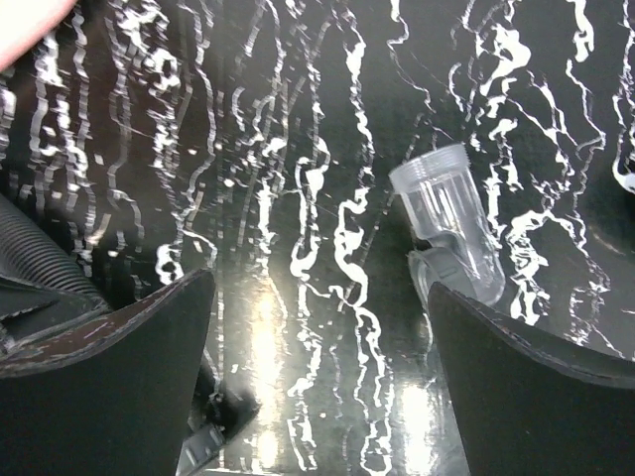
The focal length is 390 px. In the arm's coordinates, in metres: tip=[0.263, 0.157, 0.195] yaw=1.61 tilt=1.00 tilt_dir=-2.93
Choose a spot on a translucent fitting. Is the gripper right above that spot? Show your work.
Translucent fitting: at (446, 223)
Going straight down, the gripper lands at: (374, 287)
Error right in the picture ≈ 0.057 m
Error up in the picture ≈ 0.044 m
Picture right, in the arm's axes = (cos(yaw), sin(yaw)) = (cos(1.61), sin(1.61)) = (-0.039, 0.999)
Picture up, in the arm's axes = (-sin(yaw), cos(yaw)) = (-0.999, -0.039)
Move = error right × picture right + error up × picture up = 0.057 × (-0.039, 0.999) + 0.044 × (-0.999, -0.039) = (-0.046, 0.055) m
Goal = tip + move = (0.263, 0.157) + (-0.046, 0.055) = (0.217, 0.212) m
Length of the move = √((-0.046)² + 0.055²) = 0.072 m
Lined up (within 0.02 m)? 0.072 ≥ 0.02, so no
